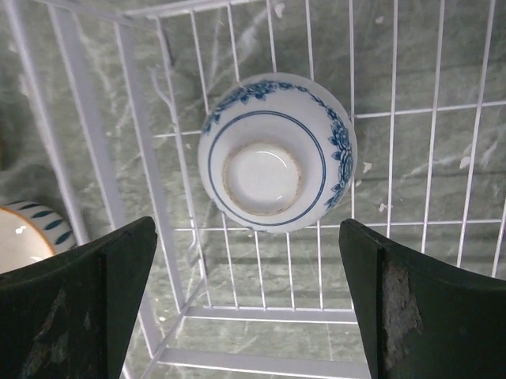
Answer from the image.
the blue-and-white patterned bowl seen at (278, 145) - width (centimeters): 10.5
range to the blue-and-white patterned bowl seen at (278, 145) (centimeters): 17.8
